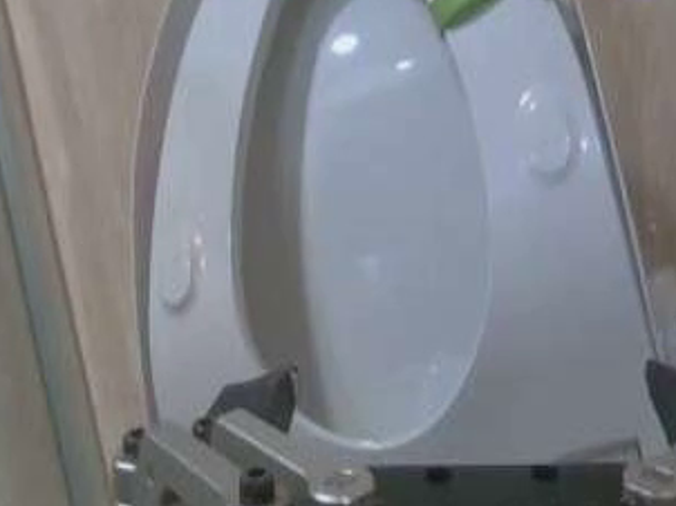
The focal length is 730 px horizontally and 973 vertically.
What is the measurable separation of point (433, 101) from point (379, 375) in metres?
0.169

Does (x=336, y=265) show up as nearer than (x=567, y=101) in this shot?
No

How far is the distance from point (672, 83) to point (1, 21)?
0.918 m

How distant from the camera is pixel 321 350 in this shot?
60.7cm

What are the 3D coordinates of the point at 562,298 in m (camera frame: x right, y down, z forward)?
(0.145, 0.022, 0.456)

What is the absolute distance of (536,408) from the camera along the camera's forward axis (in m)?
0.484

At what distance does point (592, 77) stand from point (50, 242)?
2.791 ft

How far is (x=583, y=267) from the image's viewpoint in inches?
17.65

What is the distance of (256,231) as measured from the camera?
0.598 meters

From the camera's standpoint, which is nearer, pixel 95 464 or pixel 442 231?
pixel 442 231

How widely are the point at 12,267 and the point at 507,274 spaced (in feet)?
2.777

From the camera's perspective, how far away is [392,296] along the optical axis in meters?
0.587

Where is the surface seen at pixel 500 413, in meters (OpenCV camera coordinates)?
(0.112, 0.082, 0.493)

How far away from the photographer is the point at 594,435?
48.1 centimetres

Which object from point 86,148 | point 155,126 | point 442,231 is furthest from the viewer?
point 86,148

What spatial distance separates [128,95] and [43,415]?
36.2 cm

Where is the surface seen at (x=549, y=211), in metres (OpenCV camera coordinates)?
(0.137, -0.020, 0.455)

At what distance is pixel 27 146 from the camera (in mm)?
1087

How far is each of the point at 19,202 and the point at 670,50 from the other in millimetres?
886

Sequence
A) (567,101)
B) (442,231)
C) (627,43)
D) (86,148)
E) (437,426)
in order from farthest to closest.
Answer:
(86,148) > (627,43) > (442,231) > (437,426) > (567,101)

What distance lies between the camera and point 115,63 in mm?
1018

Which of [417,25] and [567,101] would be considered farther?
[417,25]

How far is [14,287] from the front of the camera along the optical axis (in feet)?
3.589
